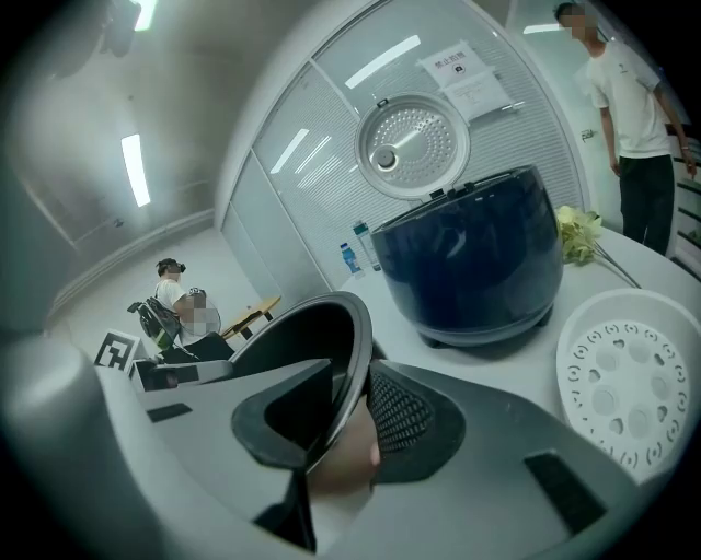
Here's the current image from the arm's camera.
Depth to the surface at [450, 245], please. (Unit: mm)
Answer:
About 138 millimetres
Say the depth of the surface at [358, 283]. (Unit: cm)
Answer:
About 79.3 centimetres
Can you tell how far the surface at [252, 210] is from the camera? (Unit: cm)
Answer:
About 192.4 centimetres
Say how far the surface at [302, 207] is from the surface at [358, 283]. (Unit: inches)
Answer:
About 42.9 inches
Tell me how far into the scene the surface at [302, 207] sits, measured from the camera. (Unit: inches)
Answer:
About 57.8 inches
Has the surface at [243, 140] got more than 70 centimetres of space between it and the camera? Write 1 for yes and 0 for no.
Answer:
1
